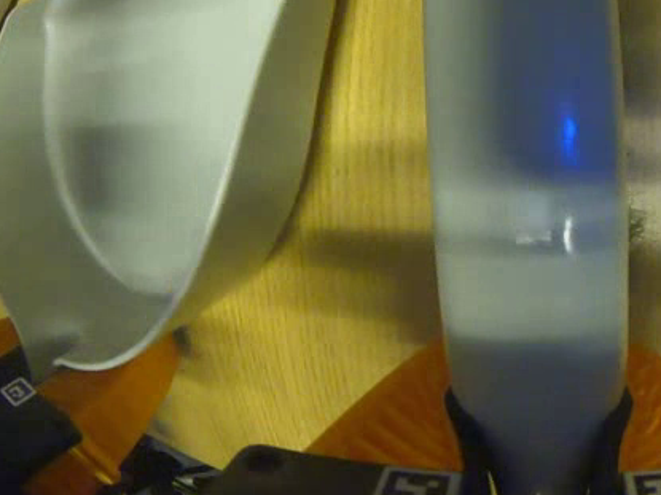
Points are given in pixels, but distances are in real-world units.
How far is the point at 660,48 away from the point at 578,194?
69 mm

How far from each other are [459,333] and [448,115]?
51mm

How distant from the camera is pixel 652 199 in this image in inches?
4.71

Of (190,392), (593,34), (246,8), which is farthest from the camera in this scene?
(190,392)

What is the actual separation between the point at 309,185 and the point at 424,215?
41mm

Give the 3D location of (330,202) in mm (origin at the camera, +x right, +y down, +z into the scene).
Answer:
(0, -16, 167)

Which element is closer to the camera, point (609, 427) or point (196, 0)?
point (609, 427)

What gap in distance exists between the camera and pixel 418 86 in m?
0.143

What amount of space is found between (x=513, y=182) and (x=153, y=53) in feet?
0.538

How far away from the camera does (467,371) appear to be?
106 mm

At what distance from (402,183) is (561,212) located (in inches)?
2.85

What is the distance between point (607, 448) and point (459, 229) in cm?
6.0

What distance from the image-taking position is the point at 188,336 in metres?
0.222

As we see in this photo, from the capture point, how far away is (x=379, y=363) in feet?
0.582

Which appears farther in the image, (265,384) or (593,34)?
(265,384)

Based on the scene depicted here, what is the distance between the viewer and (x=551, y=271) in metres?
0.089

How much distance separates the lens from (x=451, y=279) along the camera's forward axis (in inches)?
4.00

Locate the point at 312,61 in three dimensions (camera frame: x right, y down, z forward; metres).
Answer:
(-0.008, -0.062, 0.147)

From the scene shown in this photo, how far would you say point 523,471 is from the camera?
104 mm

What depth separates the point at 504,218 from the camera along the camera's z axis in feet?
0.293

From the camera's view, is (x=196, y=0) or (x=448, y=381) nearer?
(x=448, y=381)

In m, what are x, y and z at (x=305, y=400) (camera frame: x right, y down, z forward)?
(-0.015, 0.070, 0.201)

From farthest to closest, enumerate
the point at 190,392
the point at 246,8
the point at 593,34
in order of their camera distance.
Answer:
the point at 190,392
the point at 246,8
the point at 593,34
